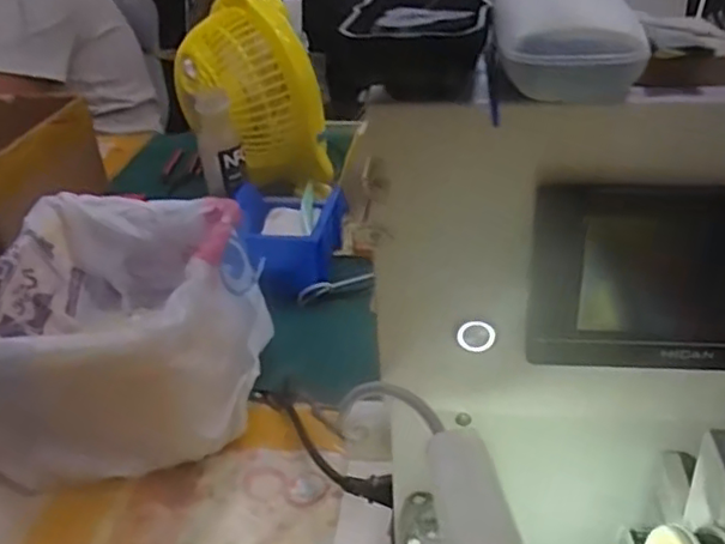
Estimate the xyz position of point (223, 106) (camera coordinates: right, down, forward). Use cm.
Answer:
(-18.2, -21.8, 96.0)

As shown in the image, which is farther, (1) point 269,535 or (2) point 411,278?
(1) point 269,535

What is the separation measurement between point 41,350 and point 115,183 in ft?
2.646

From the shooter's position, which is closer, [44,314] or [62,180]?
[44,314]

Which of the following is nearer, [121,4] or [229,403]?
[229,403]

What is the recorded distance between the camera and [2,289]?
665mm

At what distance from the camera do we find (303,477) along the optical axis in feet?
1.930

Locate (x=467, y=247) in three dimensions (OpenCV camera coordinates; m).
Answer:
(0.045, -0.010, 0.307)

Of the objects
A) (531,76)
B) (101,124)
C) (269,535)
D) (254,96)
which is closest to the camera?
(531,76)

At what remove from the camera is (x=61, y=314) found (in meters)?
0.737

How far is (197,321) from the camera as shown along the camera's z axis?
589mm

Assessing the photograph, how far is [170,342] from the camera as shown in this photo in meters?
0.550

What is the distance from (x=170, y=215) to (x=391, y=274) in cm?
52.6

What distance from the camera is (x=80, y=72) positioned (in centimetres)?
178.3

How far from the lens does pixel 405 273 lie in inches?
12.40

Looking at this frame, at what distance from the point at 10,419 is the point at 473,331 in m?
0.412

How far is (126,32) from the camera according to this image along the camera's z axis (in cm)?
186.7

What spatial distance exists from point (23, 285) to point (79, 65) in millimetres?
1252

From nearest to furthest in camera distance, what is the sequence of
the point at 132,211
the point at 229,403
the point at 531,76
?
the point at 531,76 < the point at 229,403 < the point at 132,211

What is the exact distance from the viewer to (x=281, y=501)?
56.7 centimetres

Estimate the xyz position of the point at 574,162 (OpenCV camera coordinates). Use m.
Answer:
(0.084, -0.043, 0.287)

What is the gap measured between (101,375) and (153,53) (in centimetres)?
192.8
